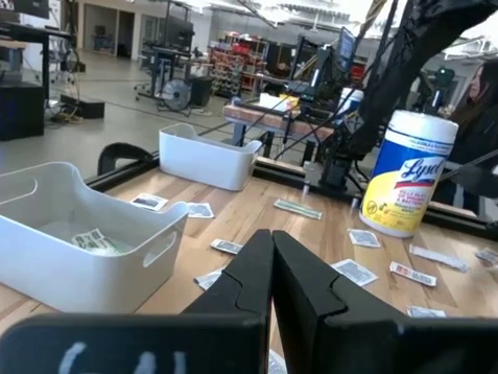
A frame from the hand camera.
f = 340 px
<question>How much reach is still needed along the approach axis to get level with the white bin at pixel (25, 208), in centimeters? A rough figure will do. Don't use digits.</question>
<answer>twenty-six centimetres</answer>
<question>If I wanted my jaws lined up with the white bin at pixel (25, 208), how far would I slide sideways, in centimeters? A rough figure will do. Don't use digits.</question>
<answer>twenty-six centimetres left</answer>
